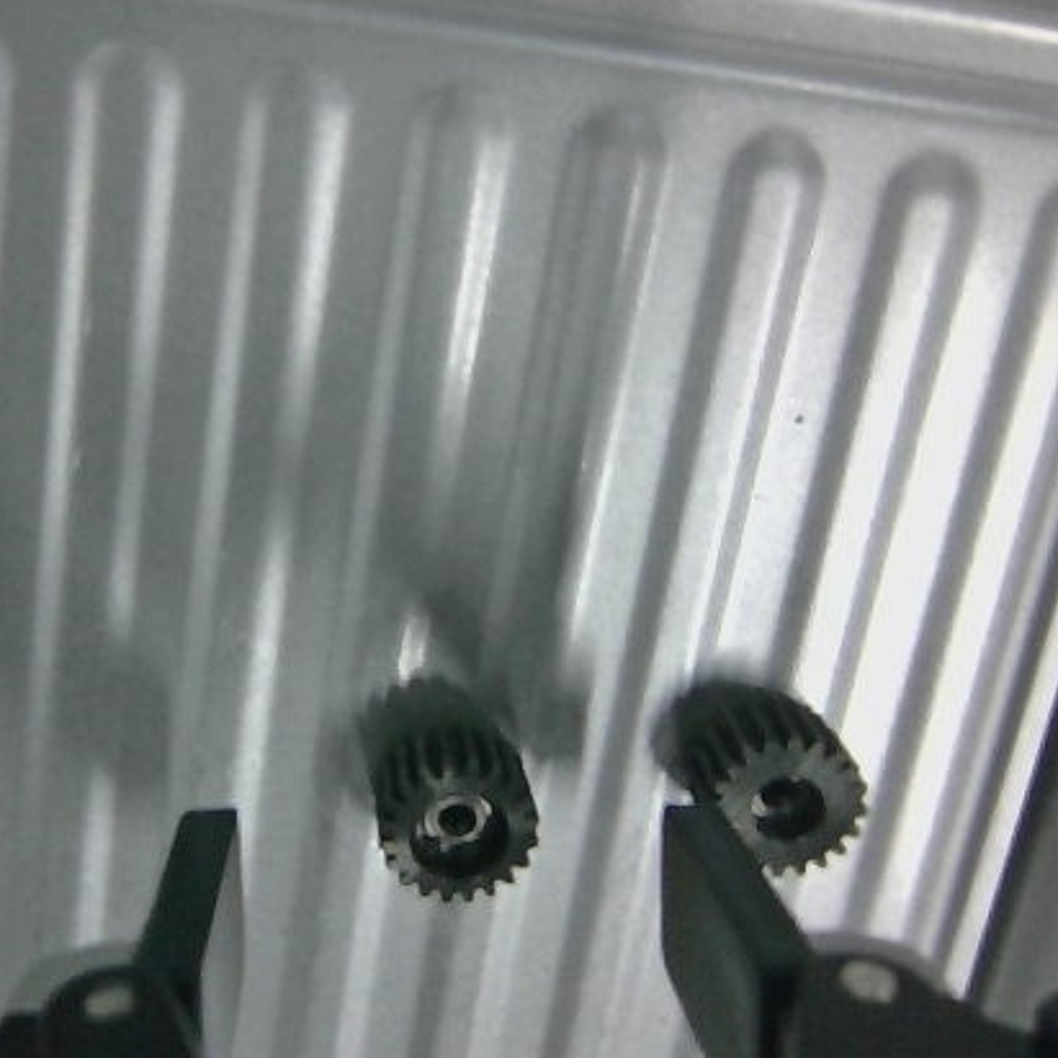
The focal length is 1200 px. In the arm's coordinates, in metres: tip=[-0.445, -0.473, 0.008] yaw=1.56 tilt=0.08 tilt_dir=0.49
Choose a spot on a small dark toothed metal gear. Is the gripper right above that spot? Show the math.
Small dark toothed metal gear: pixel (451, 822)
Where the gripper would land: (448, 870)
Gap right in the image ≈ 0.001 m
Gap up in the image ≈ 0.005 m
Image right, in the arm's axes = (cos(yaw), sin(yaw)) = (cos(1.56), sin(1.56)) = (0.011, 1.000)
Image up, in the arm's axes = (-sin(yaw), cos(yaw)) = (-1.000, 0.011)
Move = gap right × image right + gap up × image up = 0.001 × (0.011, 1.000) + 0.005 × (-1.000, 0.011) = (-0.005, 0.001) m
Goal = tip + move = (-0.445, -0.473) + (-0.005, 0.001) = (-0.450, -0.472) m
Length of the move = √((-0.005)² + 0.001²) = 0.005 m
Lined up (within 0.02 m)? 0.005 < 0.02, so yes
